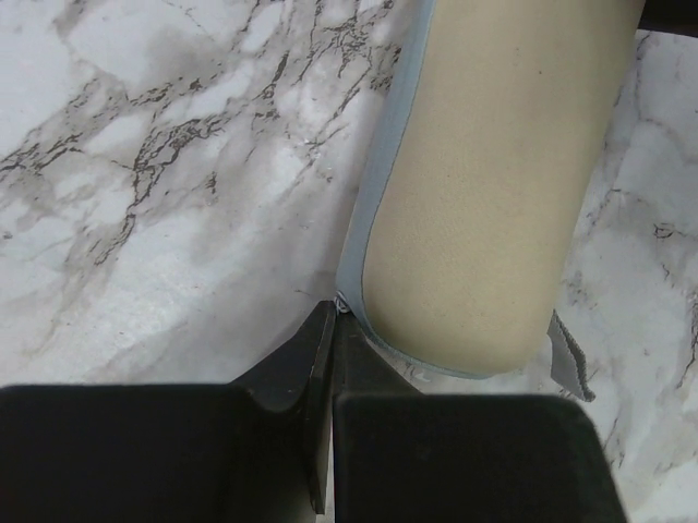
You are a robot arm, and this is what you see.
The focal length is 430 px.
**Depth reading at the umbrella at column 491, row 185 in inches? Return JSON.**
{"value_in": 5.1}

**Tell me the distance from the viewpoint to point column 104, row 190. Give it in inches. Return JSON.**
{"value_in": 5.8}

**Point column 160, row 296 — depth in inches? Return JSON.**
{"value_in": 6.0}

